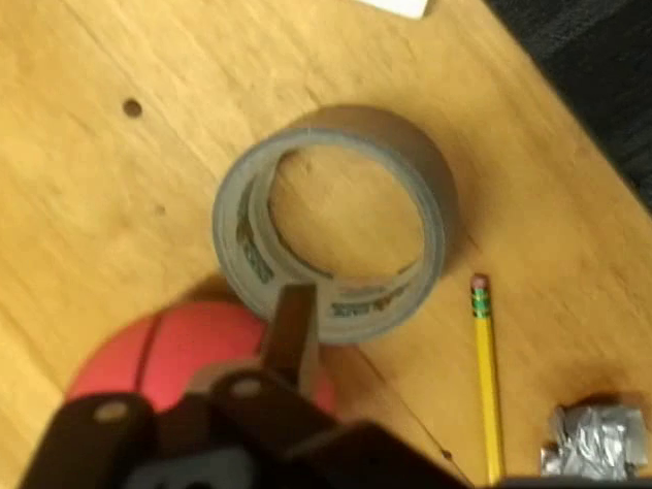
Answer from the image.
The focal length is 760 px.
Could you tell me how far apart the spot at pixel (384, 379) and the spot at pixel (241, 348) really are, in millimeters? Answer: approx. 82 mm
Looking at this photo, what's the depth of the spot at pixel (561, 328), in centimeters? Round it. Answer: approx. 33 cm
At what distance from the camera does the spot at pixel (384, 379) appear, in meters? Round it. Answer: approx. 0.36 m
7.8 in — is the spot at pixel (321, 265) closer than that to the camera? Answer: no
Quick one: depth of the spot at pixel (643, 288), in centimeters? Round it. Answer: approx. 31 cm
